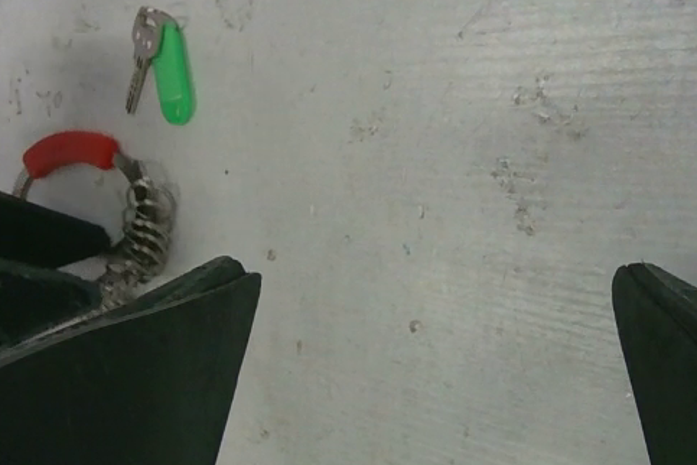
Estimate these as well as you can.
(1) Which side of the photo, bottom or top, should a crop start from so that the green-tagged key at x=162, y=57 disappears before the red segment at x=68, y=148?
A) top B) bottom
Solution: A
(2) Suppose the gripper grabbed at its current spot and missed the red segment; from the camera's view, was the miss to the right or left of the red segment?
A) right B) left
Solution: A
